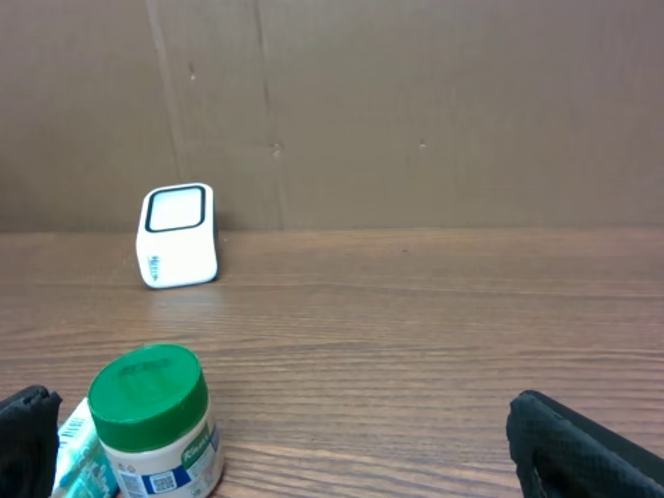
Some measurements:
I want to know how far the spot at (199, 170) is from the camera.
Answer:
Roughly 24.9 inches from the viewpoint.
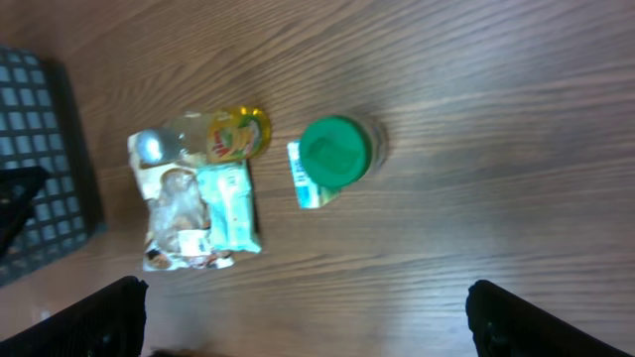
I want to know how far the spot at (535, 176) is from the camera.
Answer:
Roughly 11.7 inches from the viewpoint.
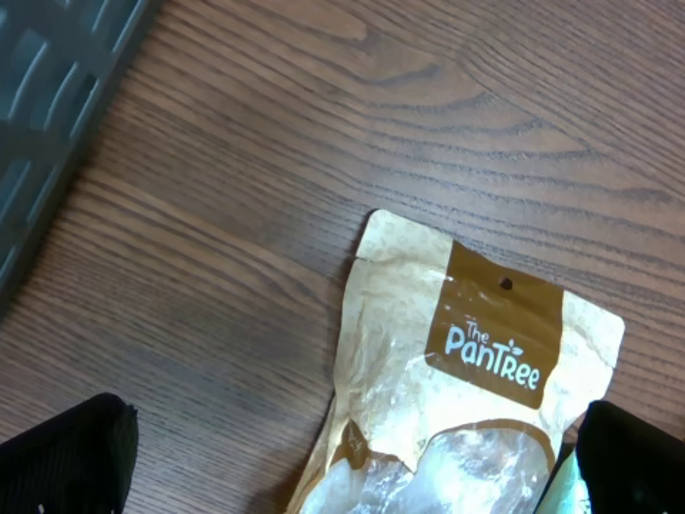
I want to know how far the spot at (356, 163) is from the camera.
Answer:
Roughly 9.2 inches from the viewpoint.
